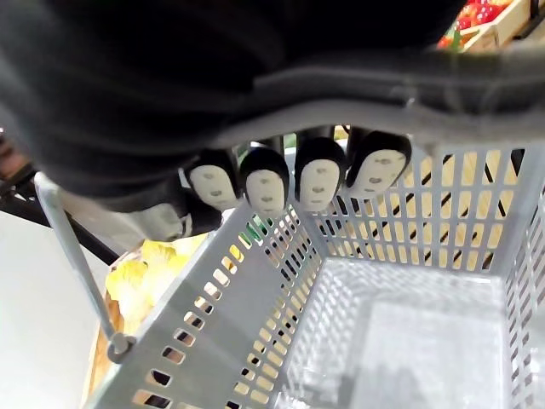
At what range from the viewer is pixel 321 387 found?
280mm

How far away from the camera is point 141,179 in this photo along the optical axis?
69mm

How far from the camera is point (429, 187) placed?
0.24 meters

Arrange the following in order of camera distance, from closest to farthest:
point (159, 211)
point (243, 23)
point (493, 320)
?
point (243, 23)
point (159, 211)
point (493, 320)

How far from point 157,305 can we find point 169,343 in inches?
1.15

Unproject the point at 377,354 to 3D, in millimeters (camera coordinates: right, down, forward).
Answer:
(120, 150, 277)

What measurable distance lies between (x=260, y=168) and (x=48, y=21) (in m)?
0.06

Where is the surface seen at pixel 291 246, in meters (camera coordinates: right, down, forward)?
(0.032, 0.040, 0.319)

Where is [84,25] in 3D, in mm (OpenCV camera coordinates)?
(-28, -29, 40)

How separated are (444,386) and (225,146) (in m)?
0.30

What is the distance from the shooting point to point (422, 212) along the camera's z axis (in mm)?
263

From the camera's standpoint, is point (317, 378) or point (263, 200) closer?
point (263, 200)

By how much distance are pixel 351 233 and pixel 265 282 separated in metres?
0.13

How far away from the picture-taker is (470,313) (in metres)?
0.26

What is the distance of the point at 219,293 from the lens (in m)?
0.23

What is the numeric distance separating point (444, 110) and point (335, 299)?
316mm

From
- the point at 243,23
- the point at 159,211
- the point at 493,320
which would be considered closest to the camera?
the point at 243,23

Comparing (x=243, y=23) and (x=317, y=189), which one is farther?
(x=317, y=189)

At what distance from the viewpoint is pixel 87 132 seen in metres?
0.05

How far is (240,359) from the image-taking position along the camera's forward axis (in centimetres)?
24.9

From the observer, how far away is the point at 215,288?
0.733 ft

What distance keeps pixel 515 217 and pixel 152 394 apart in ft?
1.05
